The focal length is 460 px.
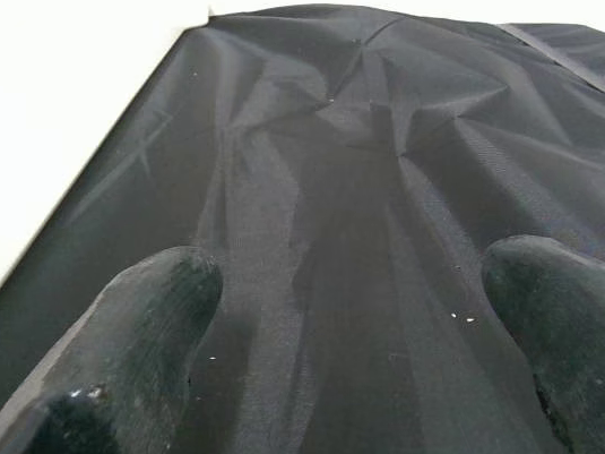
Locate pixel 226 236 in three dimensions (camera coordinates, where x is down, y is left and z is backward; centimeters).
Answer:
(0.4, 3.1, -18.7)

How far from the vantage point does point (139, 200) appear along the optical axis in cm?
20.4

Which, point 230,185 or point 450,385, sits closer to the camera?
point 450,385

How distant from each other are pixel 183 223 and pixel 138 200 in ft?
0.09

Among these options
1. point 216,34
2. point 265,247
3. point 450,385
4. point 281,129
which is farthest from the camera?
point 216,34

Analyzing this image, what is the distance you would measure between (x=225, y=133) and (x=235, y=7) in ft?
0.84

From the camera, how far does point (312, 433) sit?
4.89 inches

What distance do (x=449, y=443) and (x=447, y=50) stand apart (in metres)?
0.29

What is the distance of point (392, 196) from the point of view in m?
0.21

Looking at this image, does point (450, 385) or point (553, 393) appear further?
point (450, 385)

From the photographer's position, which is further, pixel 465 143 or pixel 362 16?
pixel 362 16

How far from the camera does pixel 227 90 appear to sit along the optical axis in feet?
0.95

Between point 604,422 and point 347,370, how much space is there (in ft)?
0.26

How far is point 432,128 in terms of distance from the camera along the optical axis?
9.96 inches

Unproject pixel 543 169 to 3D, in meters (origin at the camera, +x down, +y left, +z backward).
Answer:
(-0.028, -0.115, -0.213)

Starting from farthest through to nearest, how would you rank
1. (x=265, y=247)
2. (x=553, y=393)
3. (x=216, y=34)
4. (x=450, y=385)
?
1. (x=216, y=34)
2. (x=265, y=247)
3. (x=450, y=385)
4. (x=553, y=393)

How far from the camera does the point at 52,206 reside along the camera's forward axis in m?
0.20

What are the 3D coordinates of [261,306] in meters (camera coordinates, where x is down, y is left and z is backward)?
(0.027, 0.014, -0.159)

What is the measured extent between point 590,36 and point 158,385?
19.29 inches

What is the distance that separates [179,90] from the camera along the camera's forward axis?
283 mm

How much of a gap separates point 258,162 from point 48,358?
0.17 meters

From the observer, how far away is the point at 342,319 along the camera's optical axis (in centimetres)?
15.4

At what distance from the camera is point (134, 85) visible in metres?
0.28
